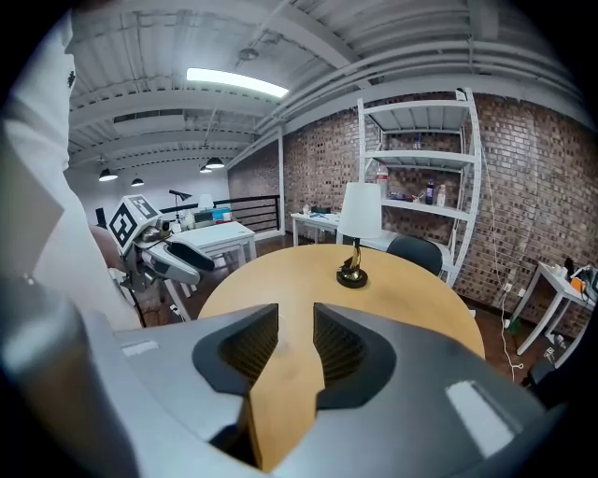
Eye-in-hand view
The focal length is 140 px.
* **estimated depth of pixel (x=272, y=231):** 3.52 meters
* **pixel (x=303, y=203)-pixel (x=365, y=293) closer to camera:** pixel (x=365, y=293)
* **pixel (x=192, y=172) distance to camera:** 4.63 meters
